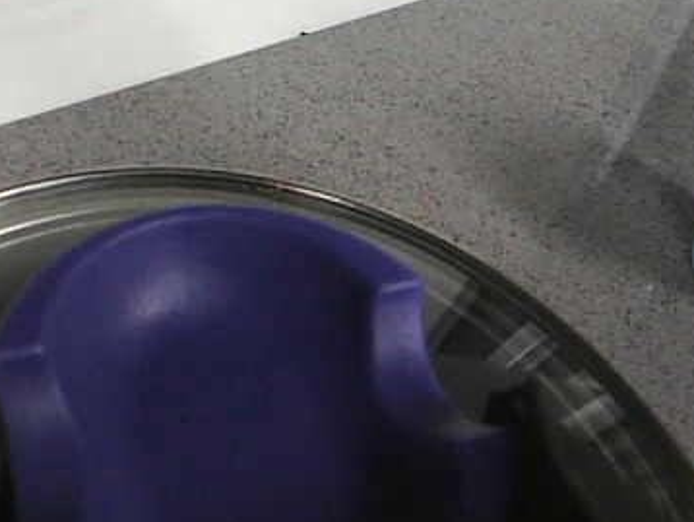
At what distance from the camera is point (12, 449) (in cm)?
10.2

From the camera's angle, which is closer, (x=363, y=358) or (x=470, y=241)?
(x=363, y=358)

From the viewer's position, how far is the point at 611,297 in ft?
1.344

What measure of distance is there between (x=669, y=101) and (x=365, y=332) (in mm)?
435

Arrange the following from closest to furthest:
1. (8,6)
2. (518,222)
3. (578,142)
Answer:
(8,6) → (518,222) → (578,142)

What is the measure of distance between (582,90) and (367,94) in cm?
11.9

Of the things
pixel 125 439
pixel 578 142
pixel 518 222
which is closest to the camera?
pixel 125 439

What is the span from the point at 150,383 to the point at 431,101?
1.219 feet

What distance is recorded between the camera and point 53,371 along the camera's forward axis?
10.6 centimetres

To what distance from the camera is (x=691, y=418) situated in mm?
376

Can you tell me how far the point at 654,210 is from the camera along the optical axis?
1.489ft

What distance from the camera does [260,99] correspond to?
445mm

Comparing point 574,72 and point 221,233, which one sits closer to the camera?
point 221,233

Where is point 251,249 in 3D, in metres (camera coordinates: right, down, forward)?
(-0.013, -0.002, 0.128)

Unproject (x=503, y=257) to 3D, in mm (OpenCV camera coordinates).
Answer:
(66, -2, 414)

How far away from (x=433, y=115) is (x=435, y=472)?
1.213ft

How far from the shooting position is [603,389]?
0.590 ft

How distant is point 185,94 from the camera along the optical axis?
43.7 cm

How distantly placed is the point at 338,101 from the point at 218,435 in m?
0.353

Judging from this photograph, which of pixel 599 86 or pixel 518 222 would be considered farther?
pixel 599 86

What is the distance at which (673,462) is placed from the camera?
0.173m

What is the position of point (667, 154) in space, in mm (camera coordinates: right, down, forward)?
(156, -53, 485)

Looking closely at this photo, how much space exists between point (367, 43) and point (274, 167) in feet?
0.374
